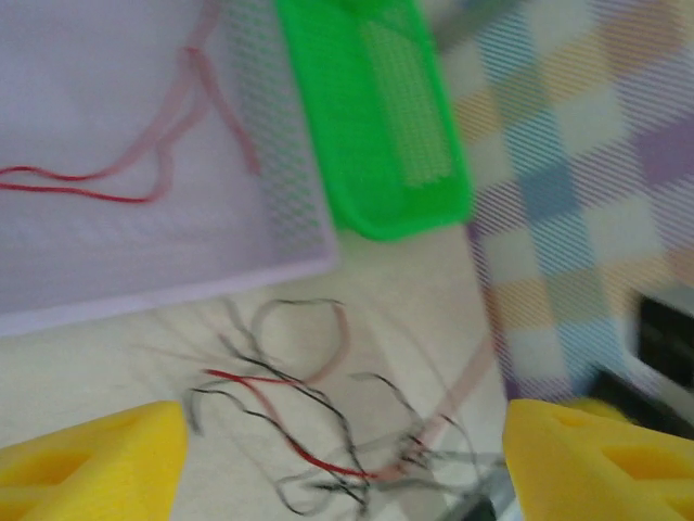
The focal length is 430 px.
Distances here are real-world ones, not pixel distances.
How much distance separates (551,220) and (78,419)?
27.44 inches

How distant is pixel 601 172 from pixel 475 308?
0.28 metres

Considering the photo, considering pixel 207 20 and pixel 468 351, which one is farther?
pixel 468 351

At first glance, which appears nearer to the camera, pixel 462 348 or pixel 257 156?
pixel 257 156

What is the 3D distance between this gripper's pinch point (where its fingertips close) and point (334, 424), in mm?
365

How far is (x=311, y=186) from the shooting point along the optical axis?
1.221 feet

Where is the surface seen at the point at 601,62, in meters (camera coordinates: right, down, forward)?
(0.394, -0.302, 0.638)

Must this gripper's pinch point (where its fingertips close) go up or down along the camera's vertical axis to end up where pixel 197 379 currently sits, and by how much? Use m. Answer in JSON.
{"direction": "down", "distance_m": 0.060}

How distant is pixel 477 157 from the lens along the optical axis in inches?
30.80

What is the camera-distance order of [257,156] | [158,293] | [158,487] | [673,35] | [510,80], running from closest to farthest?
[158,487]
[158,293]
[257,156]
[673,35]
[510,80]

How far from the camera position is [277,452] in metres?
0.38

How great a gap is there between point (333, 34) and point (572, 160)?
0.42 meters

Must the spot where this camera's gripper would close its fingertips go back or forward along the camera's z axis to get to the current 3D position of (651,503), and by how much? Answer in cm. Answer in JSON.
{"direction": "back", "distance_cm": 3.7}

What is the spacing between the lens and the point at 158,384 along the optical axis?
32.2cm

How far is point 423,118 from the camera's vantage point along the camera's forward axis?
568 mm

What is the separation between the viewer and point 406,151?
58.4cm

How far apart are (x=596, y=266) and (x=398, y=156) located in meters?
0.37

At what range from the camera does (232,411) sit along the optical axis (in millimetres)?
358

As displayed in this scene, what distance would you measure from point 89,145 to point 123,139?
0.03 m

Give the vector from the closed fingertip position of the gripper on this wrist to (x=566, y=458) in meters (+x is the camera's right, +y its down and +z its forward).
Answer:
(0.037, -0.003, -0.023)

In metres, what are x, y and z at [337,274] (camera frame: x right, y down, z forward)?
(-0.004, 0.014, 0.484)

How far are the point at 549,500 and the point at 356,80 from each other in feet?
1.92

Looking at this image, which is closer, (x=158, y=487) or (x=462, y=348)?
(x=158, y=487)

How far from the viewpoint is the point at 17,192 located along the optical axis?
282 mm

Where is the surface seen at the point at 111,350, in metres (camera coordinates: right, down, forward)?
(-0.165, 0.063, 0.304)

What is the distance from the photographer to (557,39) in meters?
0.67

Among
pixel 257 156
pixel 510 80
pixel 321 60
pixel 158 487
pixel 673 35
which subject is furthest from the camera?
pixel 510 80
